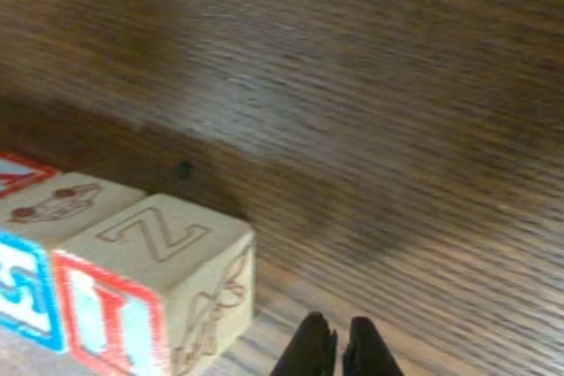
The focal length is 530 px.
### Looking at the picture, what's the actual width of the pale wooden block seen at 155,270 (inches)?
About 1.7 in

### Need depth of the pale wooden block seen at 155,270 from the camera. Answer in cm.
About 10.2 cm

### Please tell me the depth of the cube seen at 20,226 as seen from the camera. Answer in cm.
About 11.5 cm

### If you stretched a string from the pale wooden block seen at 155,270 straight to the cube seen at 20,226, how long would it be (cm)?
About 3.8 cm

